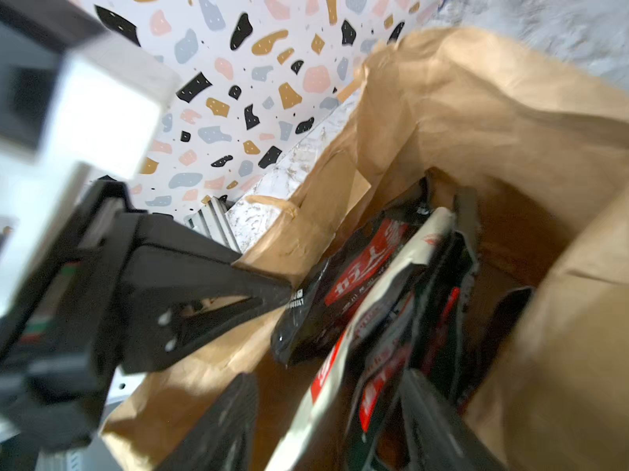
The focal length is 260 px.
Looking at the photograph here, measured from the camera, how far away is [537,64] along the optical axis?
99 millimetres

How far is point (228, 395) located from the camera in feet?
0.270

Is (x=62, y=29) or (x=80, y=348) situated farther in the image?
(x=80, y=348)

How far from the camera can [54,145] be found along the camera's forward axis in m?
0.072

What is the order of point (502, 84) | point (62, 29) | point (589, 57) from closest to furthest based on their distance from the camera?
point (62, 29)
point (502, 84)
point (589, 57)

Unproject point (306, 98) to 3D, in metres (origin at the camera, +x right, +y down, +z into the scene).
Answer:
(-0.015, -0.258, 0.535)

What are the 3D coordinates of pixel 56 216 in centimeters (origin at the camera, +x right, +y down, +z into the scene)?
(-7.6, -0.5, 8.3)

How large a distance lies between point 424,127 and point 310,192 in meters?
0.087

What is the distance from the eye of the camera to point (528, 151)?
12.0cm

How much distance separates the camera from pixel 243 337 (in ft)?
0.551

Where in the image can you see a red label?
(370,262)

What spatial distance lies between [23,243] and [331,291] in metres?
0.129

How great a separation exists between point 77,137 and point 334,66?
0.538m

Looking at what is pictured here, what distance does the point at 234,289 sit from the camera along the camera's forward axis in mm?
130

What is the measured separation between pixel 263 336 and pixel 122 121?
137 mm

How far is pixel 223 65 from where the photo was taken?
0.430m

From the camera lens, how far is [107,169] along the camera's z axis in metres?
0.079

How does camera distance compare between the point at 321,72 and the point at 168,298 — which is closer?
the point at 168,298
